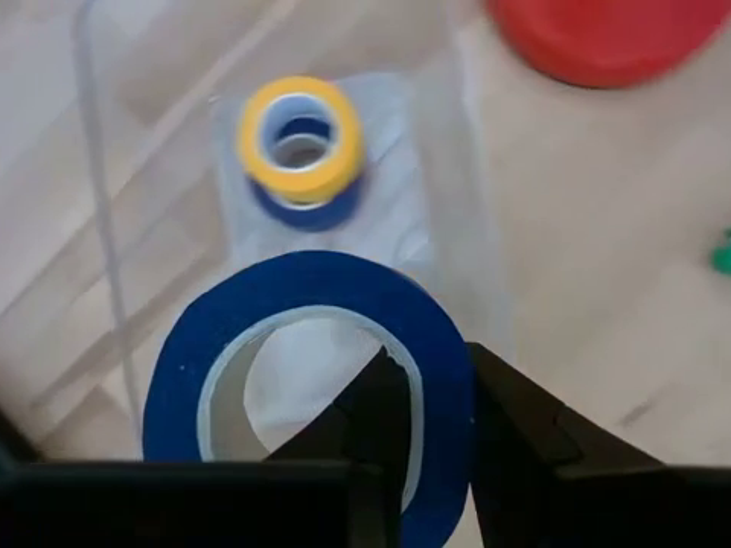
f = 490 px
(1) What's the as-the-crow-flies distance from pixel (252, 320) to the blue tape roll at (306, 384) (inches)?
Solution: 8.4 inches
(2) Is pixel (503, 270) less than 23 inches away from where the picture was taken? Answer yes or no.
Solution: Yes
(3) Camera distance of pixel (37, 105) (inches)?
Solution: 12.6 inches
